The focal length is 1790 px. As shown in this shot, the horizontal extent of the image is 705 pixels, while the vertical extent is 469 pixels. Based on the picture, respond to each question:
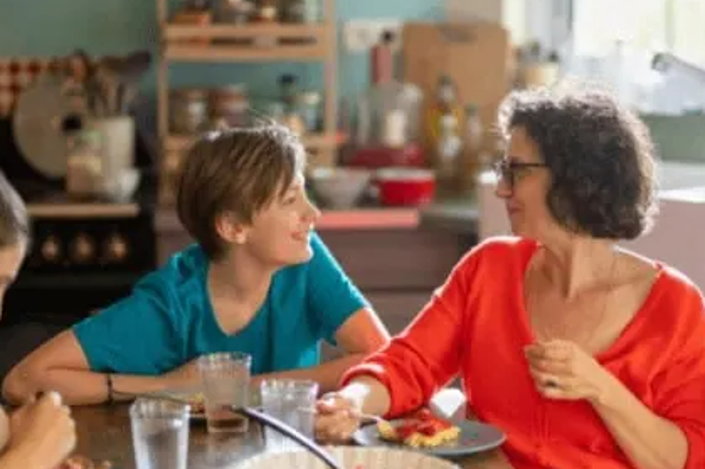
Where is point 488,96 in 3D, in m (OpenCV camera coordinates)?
(0.35, -0.36, 4.66)

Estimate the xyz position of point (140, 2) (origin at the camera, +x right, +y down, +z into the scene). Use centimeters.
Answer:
(-55, -61, 472)

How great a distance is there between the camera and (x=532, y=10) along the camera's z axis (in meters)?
4.80

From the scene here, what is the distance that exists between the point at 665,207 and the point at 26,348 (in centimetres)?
140

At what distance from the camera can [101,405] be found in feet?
8.98

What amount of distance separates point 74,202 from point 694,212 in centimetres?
149

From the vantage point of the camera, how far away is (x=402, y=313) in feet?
13.7

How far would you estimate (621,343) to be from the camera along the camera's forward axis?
253cm

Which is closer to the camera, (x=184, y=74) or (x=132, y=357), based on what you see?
(x=132, y=357)

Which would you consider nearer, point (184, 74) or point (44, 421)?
point (44, 421)

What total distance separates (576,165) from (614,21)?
2.19 meters

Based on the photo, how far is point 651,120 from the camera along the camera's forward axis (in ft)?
14.8

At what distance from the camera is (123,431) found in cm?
257

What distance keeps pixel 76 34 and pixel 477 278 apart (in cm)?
229

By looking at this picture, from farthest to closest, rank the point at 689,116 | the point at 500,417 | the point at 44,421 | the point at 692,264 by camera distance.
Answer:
1. the point at 689,116
2. the point at 692,264
3. the point at 500,417
4. the point at 44,421

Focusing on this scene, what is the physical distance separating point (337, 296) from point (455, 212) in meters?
1.24

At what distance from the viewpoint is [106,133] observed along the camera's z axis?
442 cm

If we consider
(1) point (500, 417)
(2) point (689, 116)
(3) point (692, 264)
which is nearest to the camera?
(1) point (500, 417)

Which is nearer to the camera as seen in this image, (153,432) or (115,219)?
(153,432)

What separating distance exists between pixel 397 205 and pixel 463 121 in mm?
484

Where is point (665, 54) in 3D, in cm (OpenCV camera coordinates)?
(72, -42, 412)

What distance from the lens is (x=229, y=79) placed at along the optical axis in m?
4.74

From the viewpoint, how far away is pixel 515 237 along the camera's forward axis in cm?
275
